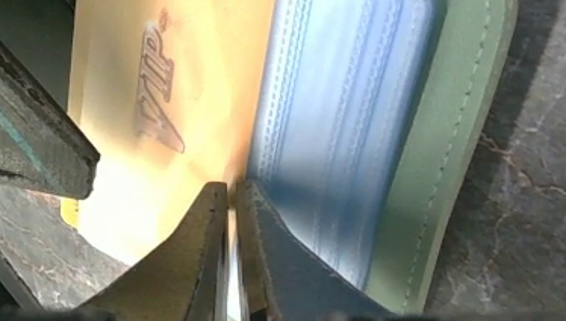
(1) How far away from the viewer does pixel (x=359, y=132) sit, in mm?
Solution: Around 125 mm
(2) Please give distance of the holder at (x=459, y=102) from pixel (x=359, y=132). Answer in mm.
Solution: Around 19 mm
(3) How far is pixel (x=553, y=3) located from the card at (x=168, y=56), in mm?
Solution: Around 80 mm
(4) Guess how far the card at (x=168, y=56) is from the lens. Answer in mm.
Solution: Around 147 mm
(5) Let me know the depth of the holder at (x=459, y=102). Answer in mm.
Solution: Around 117 mm
